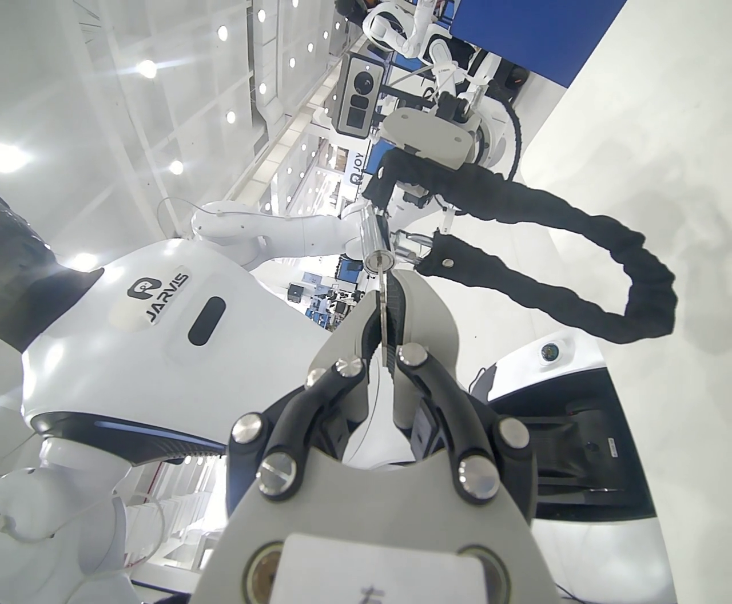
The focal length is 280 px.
- Is the point at (242, 382) or is the flat metal key at (384, 313) the farther one from the camera?
- The point at (242, 382).
- Is the point at (536, 350) or is the point at (546, 41) the farther one from the camera?
- The point at (546, 41).
- Is the point at (287, 177) or is the point at (385, 316) the farther one from the camera?
- The point at (287, 177).
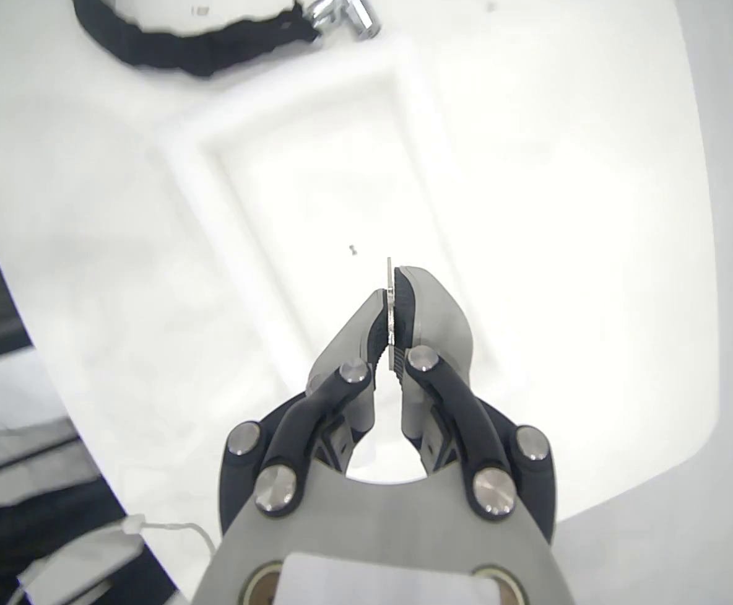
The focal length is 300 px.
- Is the point at (690, 456) or is the shallow white tray at (186, 160) the farther one from the camera?
- The point at (690, 456).
- Is the point at (551, 119) or is the point at (426, 312) the farther one from the camera?
- The point at (551, 119).
